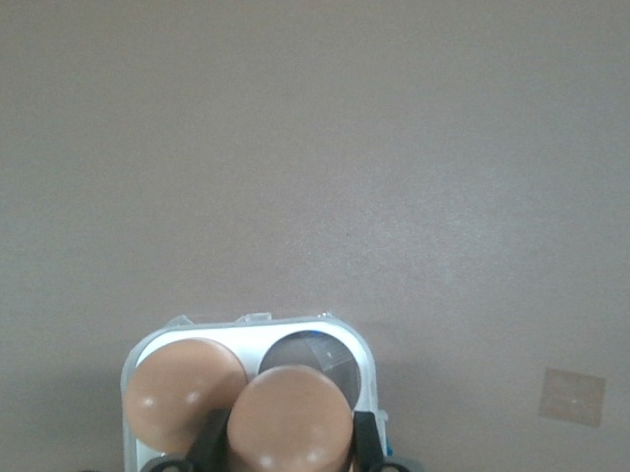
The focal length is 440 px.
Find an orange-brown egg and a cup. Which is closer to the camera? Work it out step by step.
Orange-brown egg: pixel (290, 440), depth ≈ 13.7 cm
Cup: pixel (180, 391), depth ≈ 15.8 cm
Compare the depths: 13.7 < 15.8
Closer: orange-brown egg
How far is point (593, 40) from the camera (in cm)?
22.3
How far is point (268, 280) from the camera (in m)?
0.216
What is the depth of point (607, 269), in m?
0.214
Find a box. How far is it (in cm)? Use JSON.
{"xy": [184, 333], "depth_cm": 18.3}
